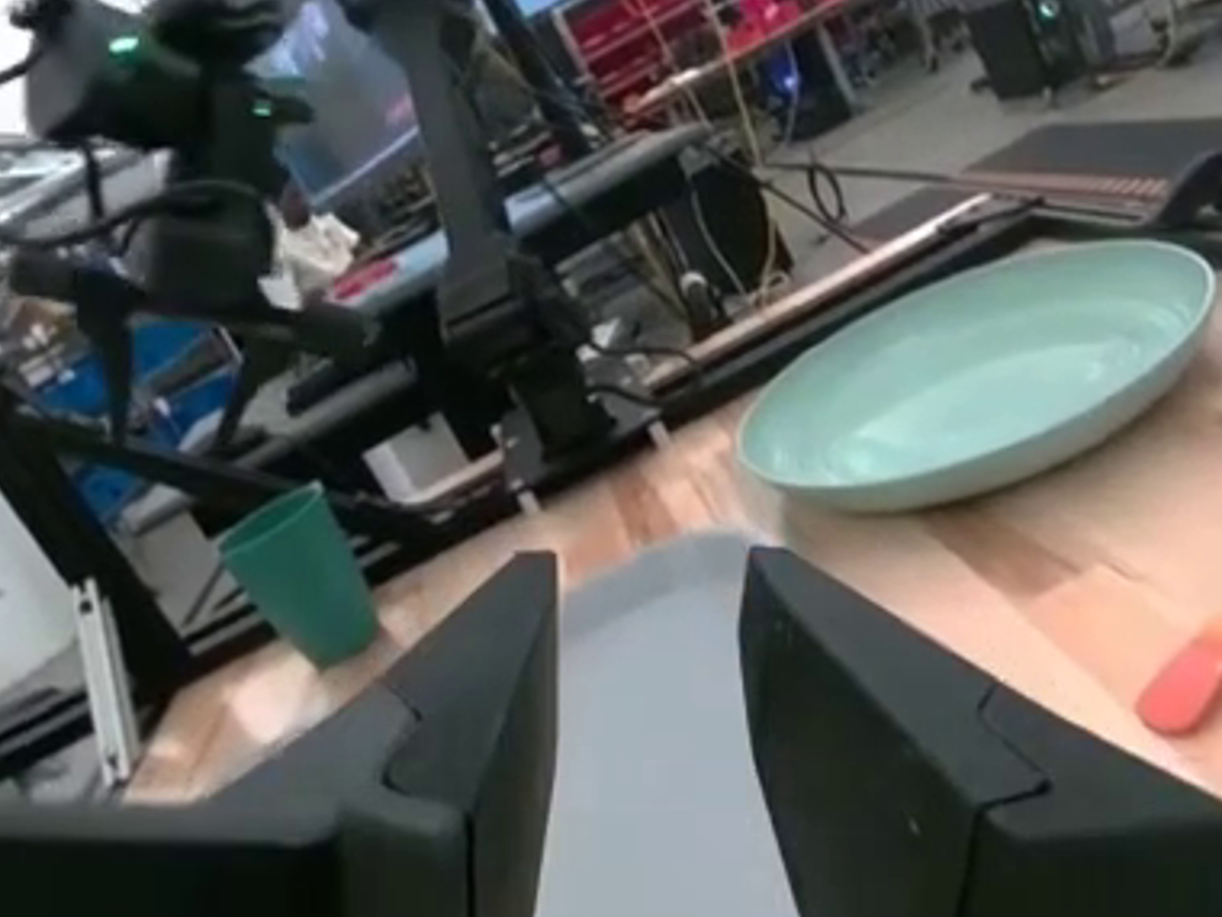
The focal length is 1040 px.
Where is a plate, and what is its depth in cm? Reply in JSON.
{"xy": [985, 378], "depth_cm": 61.9}
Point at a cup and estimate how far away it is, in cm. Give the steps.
Position in the image: (287, 551)
Endpoints: (262, 508), (343, 658)
Span in pixels = √((343 − 262)² + (658 − 508)²) = 170 px
Real span ≈ 12.3 cm
Distance from the camera = focal length × real span ÷ span in pixels = 1040 × 12.3 ÷ 170 = 75.2 cm
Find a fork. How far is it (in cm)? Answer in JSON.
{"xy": [1188, 686], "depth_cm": 32.4}
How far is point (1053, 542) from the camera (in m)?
0.436
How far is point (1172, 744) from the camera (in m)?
0.315
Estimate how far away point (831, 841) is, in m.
0.078
